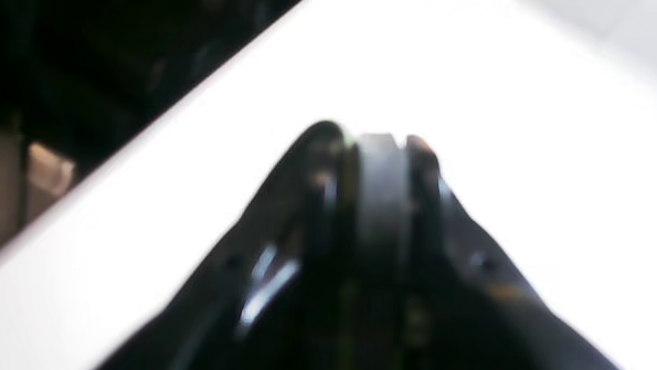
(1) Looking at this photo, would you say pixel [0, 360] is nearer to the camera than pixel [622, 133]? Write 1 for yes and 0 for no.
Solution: 1
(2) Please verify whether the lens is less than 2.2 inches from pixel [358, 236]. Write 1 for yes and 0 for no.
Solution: 0
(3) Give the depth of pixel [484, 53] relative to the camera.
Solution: 22.3 inches
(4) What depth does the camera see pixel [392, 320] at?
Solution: 4.0 inches
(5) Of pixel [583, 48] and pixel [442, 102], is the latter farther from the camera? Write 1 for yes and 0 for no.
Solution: 0
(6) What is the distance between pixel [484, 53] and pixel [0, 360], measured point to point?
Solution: 18.1 inches
